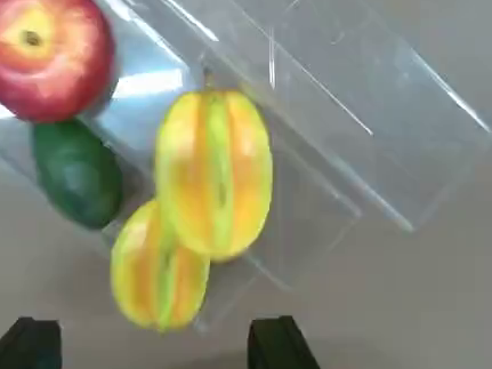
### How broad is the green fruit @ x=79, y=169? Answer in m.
Approx. 0.054m.

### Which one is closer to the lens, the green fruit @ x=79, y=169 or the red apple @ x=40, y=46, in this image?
The red apple.

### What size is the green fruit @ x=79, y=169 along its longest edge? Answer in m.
Approx. 0.086m.

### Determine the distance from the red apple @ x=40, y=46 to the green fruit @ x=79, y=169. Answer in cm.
Approx. 10.4cm.

